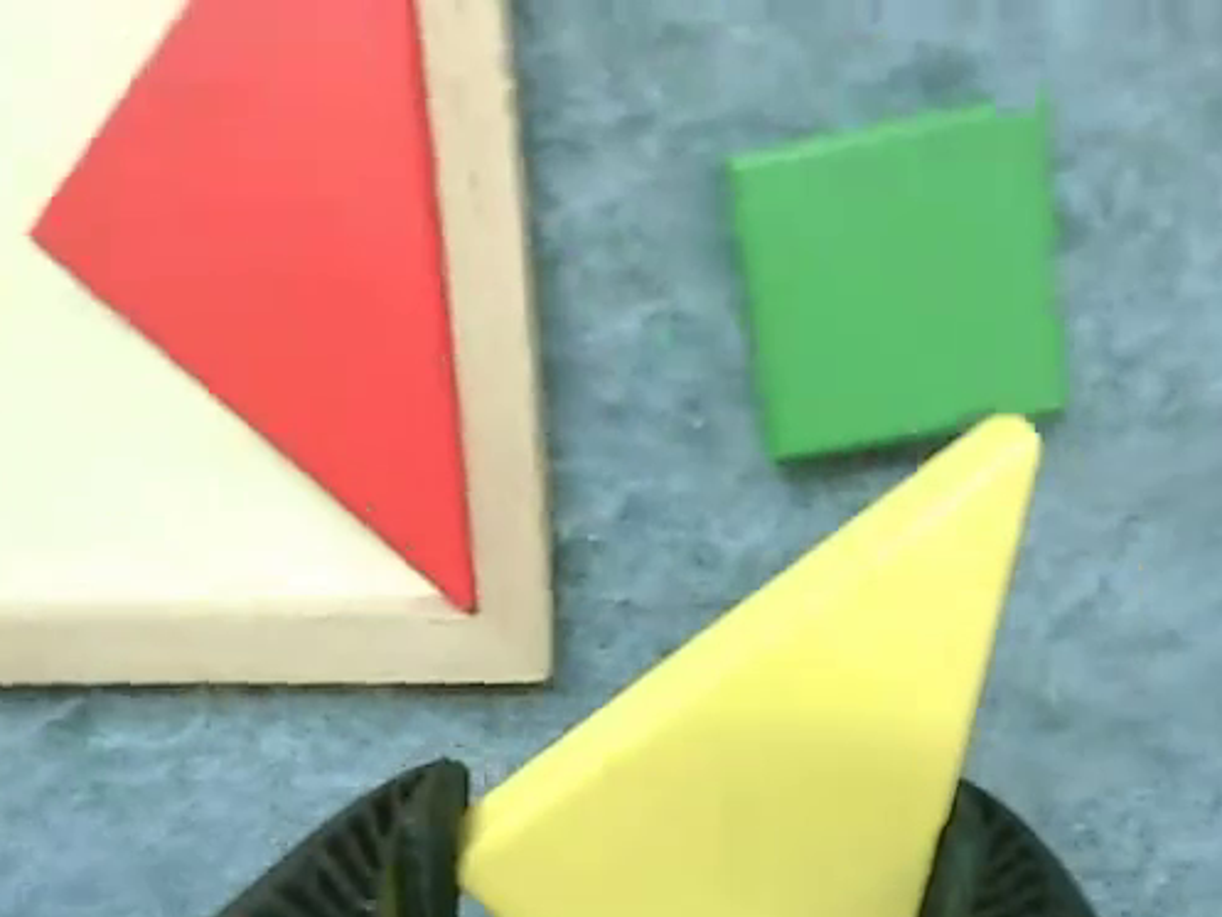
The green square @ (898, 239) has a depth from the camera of 12.3cm.
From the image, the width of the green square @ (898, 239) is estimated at 3.3cm.
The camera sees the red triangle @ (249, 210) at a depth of 12.7cm.
